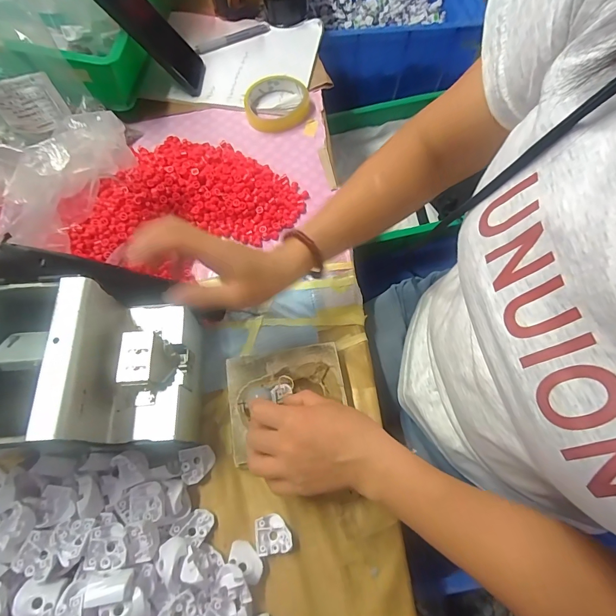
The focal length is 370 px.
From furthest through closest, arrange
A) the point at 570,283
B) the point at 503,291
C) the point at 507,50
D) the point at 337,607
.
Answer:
the point at 337,607
the point at 507,50
the point at 503,291
the point at 570,283

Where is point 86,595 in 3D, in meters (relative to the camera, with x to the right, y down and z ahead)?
(-0.170, 0.221, 0.286)

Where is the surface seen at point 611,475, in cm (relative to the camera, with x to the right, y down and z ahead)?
(13.2, 7.3, 16.1)

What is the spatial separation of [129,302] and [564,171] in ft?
1.133

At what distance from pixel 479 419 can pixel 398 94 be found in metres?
1.022

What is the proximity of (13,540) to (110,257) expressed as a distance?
0.280 metres

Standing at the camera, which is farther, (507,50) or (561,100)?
(507,50)

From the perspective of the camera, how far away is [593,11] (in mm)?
176

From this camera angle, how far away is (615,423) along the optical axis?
161mm

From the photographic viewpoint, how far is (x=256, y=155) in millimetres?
525

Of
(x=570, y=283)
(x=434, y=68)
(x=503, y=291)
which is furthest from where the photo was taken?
(x=434, y=68)

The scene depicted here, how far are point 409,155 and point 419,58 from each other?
2.780 feet

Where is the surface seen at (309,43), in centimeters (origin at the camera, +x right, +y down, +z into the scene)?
(0.2, -44.3, 62.3)

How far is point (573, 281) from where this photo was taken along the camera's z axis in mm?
169

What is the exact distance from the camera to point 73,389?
273 millimetres

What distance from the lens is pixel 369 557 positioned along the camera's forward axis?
33.3 cm

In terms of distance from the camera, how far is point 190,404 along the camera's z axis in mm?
363

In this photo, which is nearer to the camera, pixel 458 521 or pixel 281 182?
pixel 458 521

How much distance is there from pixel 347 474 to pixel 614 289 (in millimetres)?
212

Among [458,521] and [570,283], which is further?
[458,521]

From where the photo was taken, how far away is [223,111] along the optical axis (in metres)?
0.567

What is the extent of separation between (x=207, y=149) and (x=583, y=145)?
1.524ft

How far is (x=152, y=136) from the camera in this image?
55.6cm
